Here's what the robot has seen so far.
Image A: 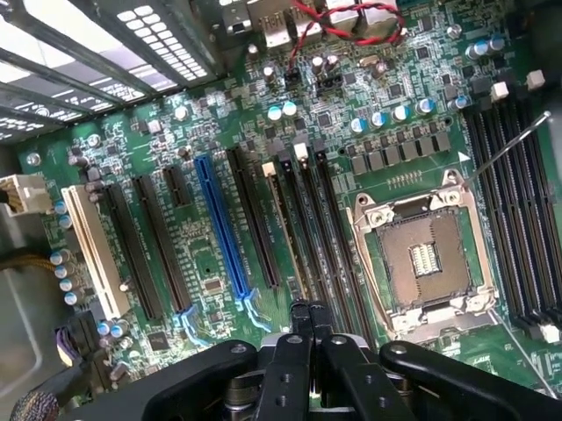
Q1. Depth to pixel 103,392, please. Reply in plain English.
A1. Depth: 22 centimetres.

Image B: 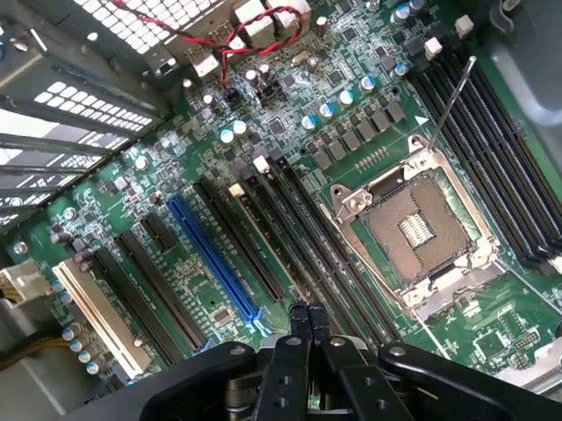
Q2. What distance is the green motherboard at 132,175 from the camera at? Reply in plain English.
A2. Approximately 22 centimetres.

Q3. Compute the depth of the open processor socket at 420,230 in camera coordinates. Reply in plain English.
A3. It's 22 centimetres away.

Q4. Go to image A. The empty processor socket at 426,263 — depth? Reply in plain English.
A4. It's about 22 centimetres away.

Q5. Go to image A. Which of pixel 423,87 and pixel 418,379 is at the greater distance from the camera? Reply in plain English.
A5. Pixel 423,87 is farther.

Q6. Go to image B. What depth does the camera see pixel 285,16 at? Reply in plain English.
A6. The depth is 18 centimetres.

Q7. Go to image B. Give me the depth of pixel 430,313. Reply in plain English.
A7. The camera is 20 centimetres from pixel 430,313.

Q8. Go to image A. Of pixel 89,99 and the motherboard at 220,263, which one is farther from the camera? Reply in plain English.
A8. The motherboard at 220,263 is deeper.

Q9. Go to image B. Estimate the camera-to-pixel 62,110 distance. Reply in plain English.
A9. Close to 14 centimetres.

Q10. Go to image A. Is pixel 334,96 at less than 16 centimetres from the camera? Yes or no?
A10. no

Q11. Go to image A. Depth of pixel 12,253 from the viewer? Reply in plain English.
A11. I'd say 20 centimetres.

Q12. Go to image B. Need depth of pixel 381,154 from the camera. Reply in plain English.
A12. Looks like 21 centimetres.

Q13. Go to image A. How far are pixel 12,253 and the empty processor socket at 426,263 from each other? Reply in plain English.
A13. Roughly 25 centimetres in a straight line.

